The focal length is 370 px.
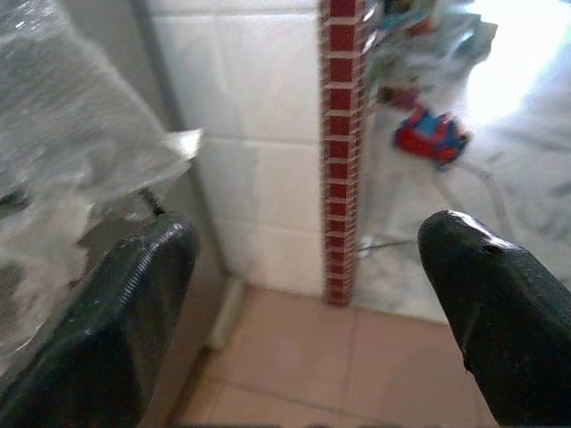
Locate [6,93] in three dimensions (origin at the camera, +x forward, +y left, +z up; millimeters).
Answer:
(249, 194, 82)

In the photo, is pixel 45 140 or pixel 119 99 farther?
pixel 119 99

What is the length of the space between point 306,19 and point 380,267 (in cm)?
69.0

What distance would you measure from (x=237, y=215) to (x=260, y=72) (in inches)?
14.00

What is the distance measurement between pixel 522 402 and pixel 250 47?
2.014 ft

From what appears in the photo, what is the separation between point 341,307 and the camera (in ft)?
3.100

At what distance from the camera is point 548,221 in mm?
1097

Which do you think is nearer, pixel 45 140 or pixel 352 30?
pixel 45 140

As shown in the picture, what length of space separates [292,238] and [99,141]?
579mm

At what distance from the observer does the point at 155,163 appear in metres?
0.408

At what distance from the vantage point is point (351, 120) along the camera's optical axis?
0.613 meters

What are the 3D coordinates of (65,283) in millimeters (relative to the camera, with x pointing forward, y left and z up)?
(323, 200, -64)

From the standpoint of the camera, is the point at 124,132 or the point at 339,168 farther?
the point at 339,168

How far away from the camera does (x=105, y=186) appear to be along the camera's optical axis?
1.105ft

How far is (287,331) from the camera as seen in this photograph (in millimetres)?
906

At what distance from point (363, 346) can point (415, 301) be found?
0.598 ft

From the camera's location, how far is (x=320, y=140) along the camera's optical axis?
66.7 centimetres

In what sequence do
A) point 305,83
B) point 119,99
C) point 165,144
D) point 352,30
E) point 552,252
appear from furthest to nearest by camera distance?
point 552,252
point 305,83
point 352,30
point 165,144
point 119,99

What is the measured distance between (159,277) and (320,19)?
54.4cm

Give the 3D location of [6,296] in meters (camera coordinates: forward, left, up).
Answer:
(0.287, 0.225, -0.067)

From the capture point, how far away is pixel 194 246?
0.100 metres

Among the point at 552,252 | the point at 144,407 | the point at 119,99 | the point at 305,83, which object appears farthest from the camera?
the point at 552,252

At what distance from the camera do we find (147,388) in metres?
0.071
